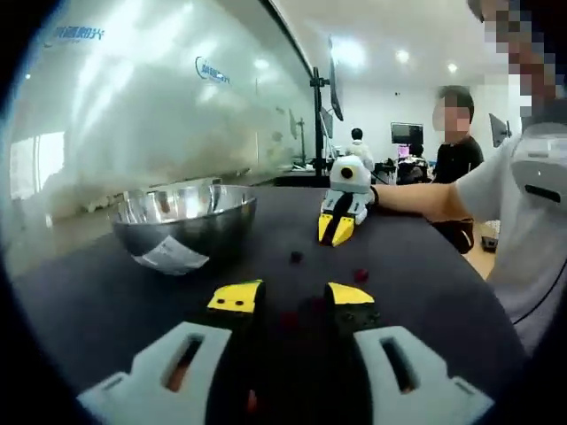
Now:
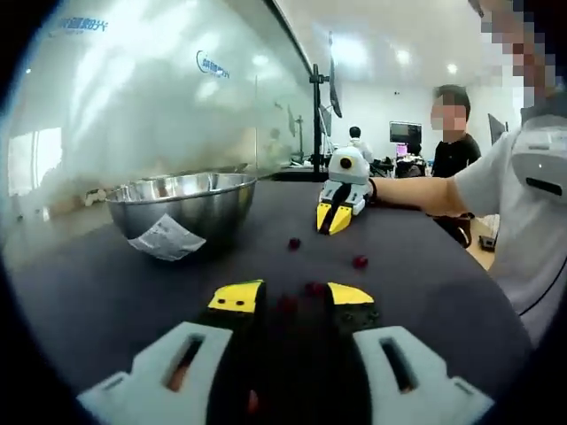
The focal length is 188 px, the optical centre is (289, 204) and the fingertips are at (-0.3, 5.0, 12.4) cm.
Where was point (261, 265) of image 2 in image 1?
[264, 277]
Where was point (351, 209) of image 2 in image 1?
[353, 219]
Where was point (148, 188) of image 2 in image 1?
[150, 201]
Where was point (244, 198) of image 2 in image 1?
[246, 214]
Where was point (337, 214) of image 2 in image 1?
[340, 225]
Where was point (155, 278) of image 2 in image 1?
[159, 291]
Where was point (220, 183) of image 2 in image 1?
[221, 199]
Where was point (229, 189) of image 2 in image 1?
[230, 208]
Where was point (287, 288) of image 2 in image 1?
[290, 301]
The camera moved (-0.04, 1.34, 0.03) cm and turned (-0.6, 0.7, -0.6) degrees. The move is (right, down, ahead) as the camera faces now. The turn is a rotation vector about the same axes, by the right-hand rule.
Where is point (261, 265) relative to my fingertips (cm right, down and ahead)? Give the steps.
In image 1: (264, 277)
Lens distortion: too large to triangulate
Depth by eye ≈ 20.0 cm
Right of the camera ≈ -3.0 cm
Down from the camera ≈ 6.8 cm
From the fingertips = (right, down, depth) - fingertips = (-3.0, 6.8, 20.0) - (-0.3, 5.0, 12.4) = (-2.7, 1.8, 7.6) cm
If I closed now, would that point be between the fingertips? no
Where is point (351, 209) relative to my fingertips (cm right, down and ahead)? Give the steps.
In image 1: (353, 219)
Lens distortion: small
Corrected for the turn = (353, 219) rotated by (0.6, -0.7, 0.6) degrees = (350, 218)
Shift in y = 218 - 209 = 9 px, too small to triangulate
Depth by eye ≈ 30.2 cm
Right of the camera ≈ 10.4 cm
Down from the camera ≈ 0.9 cm
From the fingertips = (right, down, depth) - fingertips = (10.4, 0.9, 30.2) - (-0.3, 5.0, 12.4) = (10.7, -4.1, 17.8) cm
If I closed now, would that point be between the fingertips? no
